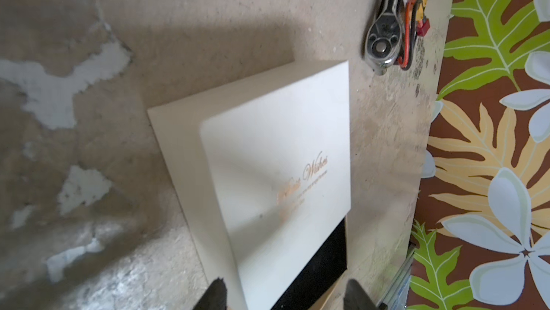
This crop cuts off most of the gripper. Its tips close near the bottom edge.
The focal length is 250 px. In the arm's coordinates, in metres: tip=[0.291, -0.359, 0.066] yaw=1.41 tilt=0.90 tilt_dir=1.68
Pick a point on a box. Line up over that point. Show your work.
Box: pixel (254, 140)
Going straight down, the gripper lands at: (258, 275)
Error right in the image ≈ -0.001 m
Error up in the image ≈ 0.055 m
Image right, in the arm's axes = (cos(yaw), sin(yaw)) = (cos(1.41), sin(1.41)) = (0.160, 0.987)
Image up, in the arm's axes = (-sin(yaw), cos(yaw)) = (-0.987, 0.160)
Move = error right * image right + error up * image up = -0.001 * (0.160, 0.987) + 0.055 * (-0.987, 0.160) = (-0.054, 0.008) m
New position = tip + move = (0.291, -0.359) + (-0.054, 0.008) = (0.237, -0.351) m
Length of the move = sqrt((-0.054)^2 + 0.008^2) = 0.055 m
Lined up already (within 0.02 m)? 0.055 >= 0.02, so no
